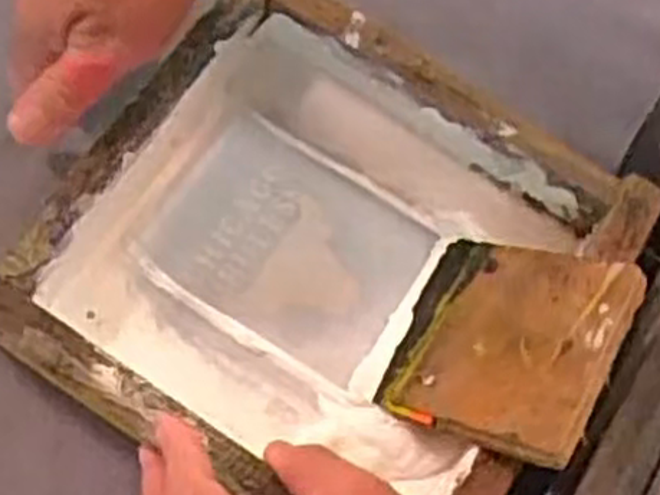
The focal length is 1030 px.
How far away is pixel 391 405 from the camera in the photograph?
488mm

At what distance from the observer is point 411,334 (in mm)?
516

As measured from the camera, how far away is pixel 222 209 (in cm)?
54.7

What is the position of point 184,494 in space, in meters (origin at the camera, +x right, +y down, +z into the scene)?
(-0.059, 0.100, 0.418)

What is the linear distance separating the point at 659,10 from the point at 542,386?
262 mm

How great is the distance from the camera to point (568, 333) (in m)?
0.47

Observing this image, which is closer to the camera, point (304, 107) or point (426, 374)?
point (426, 374)

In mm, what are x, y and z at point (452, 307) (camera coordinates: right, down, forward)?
(61, 30, 514)

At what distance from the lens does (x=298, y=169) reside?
0.56 meters

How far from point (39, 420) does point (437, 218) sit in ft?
0.76

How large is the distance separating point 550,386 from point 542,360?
15 mm

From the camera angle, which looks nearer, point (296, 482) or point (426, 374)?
point (296, 482)

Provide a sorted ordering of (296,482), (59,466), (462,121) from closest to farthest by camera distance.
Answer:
(296,482), (59,466), (462,121)

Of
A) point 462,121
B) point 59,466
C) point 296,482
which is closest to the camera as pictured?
point 296,482

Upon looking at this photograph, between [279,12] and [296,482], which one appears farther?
[279,12]

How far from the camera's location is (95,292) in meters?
0.53

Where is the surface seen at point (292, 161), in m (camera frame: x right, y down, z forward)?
(-0.020, -0.047, 0.561)

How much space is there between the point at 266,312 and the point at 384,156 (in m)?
0.11

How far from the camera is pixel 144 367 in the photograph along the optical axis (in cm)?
52.0

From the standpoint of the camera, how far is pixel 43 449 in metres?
0.49

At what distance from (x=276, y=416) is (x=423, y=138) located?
0.17 m

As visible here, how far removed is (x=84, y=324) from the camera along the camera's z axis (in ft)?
1.71

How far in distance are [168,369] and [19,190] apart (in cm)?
12.5
